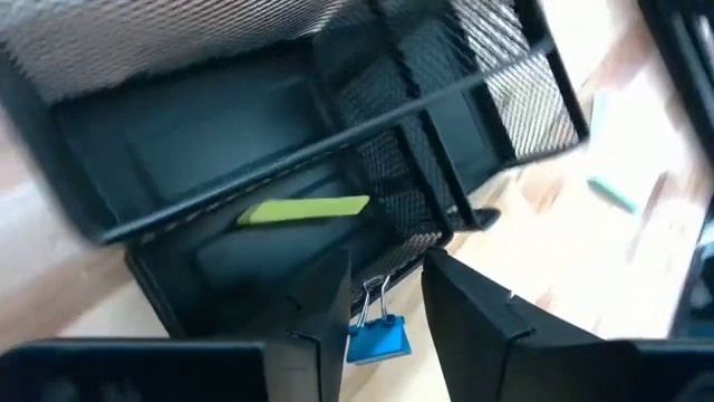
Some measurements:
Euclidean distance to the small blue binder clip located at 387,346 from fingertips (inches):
1.0
